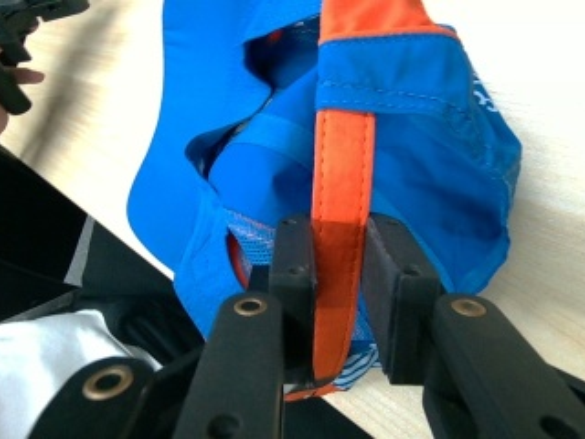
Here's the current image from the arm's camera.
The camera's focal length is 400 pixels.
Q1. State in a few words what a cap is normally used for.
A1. Shading the head and eyes

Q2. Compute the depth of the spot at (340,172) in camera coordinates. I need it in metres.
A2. Approximately 0.099 metres.

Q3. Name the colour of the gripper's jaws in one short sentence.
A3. The gripper's jaws are black.

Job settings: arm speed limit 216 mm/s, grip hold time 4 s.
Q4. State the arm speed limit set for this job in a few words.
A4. 216 mm/s

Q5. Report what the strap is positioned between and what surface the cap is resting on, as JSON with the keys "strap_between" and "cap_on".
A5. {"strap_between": "the gripper's jaws", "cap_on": "a light wooden surface"}

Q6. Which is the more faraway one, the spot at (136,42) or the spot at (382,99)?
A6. The spot at (136,42).

